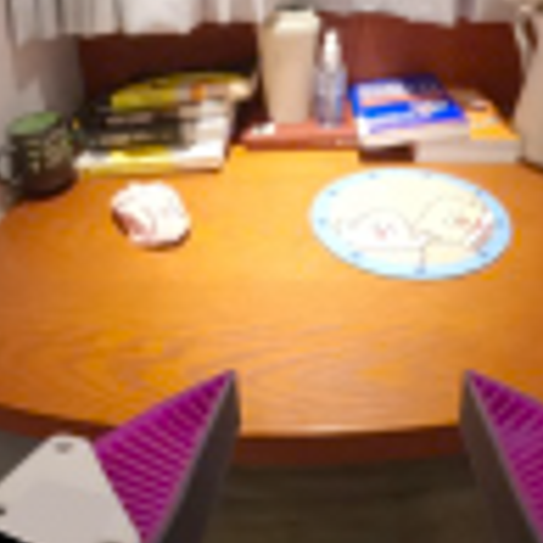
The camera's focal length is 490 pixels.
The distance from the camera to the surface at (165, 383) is 37.4 cm.
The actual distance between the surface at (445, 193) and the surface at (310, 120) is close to 24.3 cm.
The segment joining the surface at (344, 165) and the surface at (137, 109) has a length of 30.6 cm.
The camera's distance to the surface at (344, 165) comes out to 63.0 cm.
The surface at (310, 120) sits 69.2 cm from the camera.
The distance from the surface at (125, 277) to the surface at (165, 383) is 14.7 cm.
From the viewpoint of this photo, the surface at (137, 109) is 65.6 cm away.
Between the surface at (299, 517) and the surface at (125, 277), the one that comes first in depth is the surface at (125, 277).
